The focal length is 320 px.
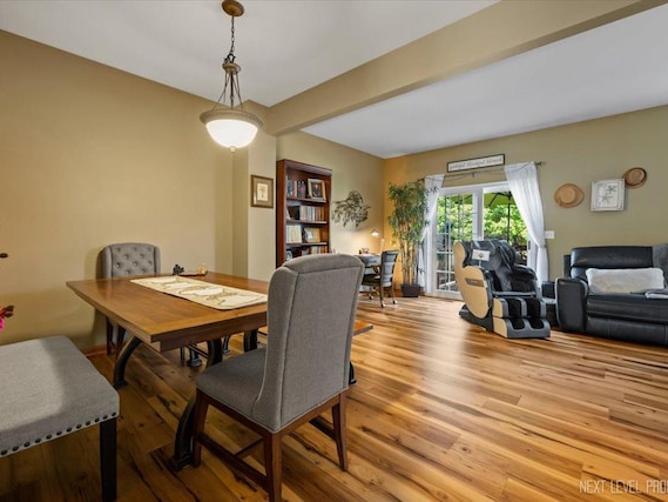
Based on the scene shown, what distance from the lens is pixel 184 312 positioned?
56.5 inches

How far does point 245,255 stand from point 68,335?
5.73 feet

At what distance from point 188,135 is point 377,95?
211 centimetres

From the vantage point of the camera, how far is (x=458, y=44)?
2.29 metres

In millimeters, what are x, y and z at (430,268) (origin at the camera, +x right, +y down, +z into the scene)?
(1777, 325, 5809)

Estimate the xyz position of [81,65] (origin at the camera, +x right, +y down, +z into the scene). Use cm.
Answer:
(-223, -164, 286)

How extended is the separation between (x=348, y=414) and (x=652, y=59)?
391 centimetres

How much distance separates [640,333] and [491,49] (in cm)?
309

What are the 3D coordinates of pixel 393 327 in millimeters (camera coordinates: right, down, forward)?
(714, 908, 3759)

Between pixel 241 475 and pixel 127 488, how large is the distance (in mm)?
462

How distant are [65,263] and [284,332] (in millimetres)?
2797

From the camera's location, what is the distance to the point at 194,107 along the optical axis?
357 cm

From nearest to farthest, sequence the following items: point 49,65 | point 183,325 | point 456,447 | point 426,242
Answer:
point 183,325 → point 456,447 → point 49,65 → point 426,242

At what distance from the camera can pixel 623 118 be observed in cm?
391

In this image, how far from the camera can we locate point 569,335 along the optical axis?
137 inches

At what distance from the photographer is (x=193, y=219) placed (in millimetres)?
3613

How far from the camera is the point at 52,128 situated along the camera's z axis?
274cm

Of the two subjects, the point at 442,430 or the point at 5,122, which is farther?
the point at 5,122

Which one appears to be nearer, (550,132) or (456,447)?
(456,447)

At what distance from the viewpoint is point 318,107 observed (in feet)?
10.9

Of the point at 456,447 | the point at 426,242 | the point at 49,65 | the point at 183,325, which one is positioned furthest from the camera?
the point at 426,242

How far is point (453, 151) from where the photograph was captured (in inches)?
212

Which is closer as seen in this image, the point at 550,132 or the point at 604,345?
the point at 604,345
